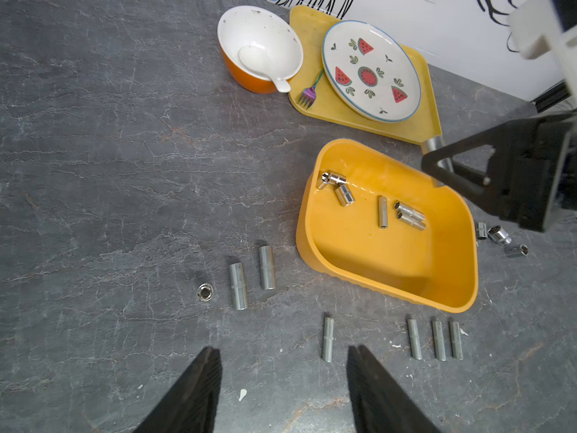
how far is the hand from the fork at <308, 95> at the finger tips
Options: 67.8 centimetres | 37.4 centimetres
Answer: 37.4 centimetres
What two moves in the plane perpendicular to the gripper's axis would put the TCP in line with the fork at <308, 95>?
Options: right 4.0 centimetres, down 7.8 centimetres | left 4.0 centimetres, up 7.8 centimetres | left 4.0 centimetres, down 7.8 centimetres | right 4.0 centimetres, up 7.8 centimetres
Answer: right 4.0 centimetres, up 7.8 centimetres
